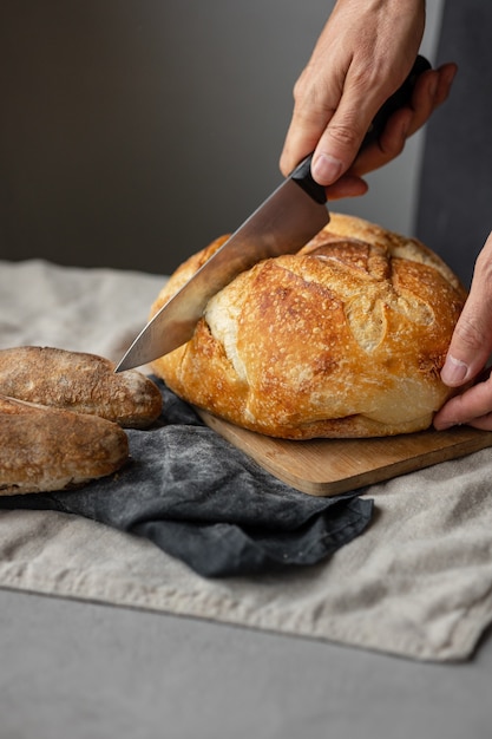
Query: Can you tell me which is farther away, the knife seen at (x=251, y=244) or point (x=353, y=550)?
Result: knife seen at (x=251, y=244)
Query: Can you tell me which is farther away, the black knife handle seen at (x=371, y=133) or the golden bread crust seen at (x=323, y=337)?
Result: black knife handle
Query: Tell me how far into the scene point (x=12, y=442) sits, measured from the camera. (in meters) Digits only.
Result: 0.770
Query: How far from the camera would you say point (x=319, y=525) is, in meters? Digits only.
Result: 0.773
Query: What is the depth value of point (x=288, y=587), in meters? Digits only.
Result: 0.737
